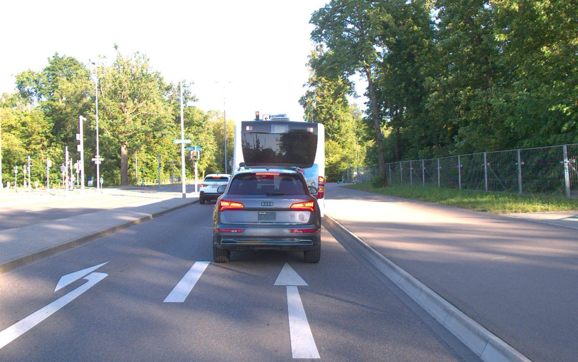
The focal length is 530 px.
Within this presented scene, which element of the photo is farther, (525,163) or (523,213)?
(525,163)

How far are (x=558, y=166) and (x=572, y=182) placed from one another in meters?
1.33

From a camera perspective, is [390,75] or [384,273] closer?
[384,273]

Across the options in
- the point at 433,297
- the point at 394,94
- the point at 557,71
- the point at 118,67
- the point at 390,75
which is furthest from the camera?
the point at 118,67

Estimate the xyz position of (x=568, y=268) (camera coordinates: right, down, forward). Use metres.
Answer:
(3.81, 1.14, 7.33)

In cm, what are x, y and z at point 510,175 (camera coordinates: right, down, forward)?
(1023, -25, 2475)

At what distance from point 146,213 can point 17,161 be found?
230 ft

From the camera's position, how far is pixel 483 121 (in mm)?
29937

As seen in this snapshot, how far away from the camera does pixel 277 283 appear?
7669mm

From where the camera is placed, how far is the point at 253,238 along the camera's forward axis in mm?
8585

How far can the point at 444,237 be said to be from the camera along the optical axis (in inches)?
432

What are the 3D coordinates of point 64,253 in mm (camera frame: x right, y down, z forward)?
(-4302, 1315, 10187)

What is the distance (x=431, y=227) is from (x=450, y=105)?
2568 cm

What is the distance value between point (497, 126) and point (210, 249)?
1985 cm

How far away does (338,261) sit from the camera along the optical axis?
31.4ft

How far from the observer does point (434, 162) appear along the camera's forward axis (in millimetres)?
36597

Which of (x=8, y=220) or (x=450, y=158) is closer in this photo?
(x=8, y=220)

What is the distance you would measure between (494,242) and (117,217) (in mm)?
11652

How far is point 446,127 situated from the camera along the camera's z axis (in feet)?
121

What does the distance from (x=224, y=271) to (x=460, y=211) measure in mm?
11207

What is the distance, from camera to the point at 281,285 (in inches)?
305

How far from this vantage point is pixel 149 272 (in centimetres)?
833

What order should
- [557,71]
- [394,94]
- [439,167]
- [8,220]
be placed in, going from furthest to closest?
1. [394,94]
2. [439,167]
3. [557,71]
4. [8,220]
